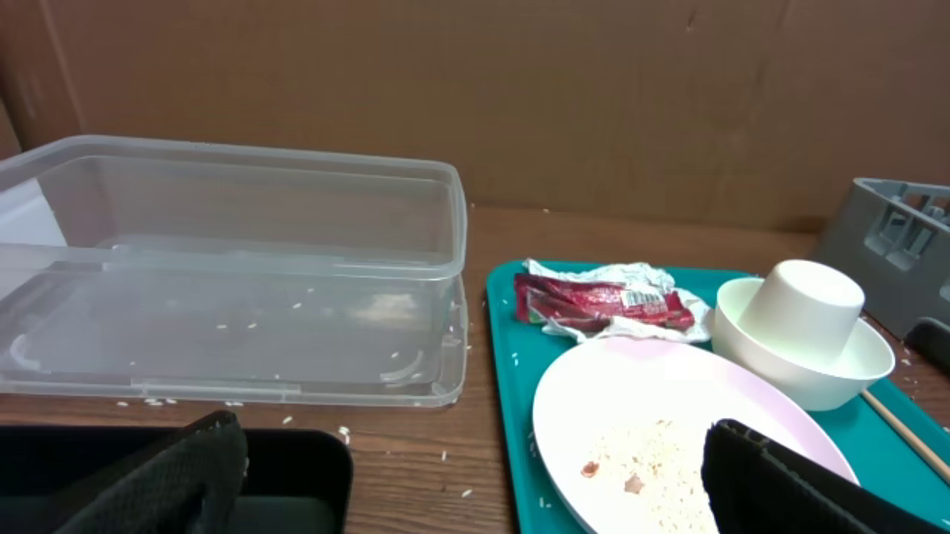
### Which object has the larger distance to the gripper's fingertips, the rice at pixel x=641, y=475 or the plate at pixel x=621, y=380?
The plate.

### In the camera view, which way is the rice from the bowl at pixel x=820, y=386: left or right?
Left.

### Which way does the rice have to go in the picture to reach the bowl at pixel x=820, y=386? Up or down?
Up.

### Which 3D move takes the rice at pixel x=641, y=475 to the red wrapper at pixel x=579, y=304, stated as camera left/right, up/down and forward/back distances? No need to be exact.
0.01 metres to the left, 0.09 metres up, 0.10 metres forward.

